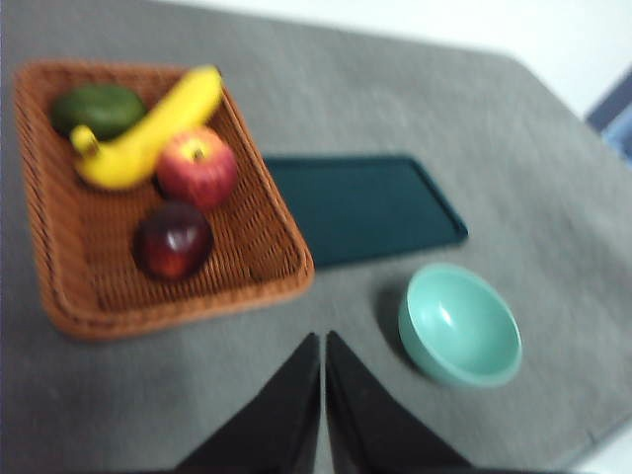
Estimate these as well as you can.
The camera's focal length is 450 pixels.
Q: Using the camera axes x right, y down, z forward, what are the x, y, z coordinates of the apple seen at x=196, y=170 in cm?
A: -10.9, -5.8, 38.5
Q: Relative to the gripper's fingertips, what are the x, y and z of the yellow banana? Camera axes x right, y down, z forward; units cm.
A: -16.9, -9.1, 25.0
